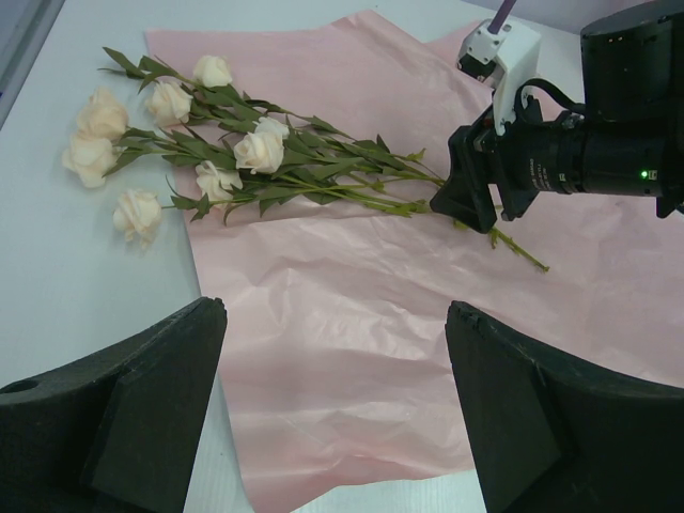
In image terms, the vertical direction the pink paper @ (x=338, y=291) must move to reach the small cream rose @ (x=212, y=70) is up.
Compared with the jaws, the small cream rose is further to the left in the image.
In the image, the pink paper @ (x=338, y=291) is, relative to the small cream rose, on the right.
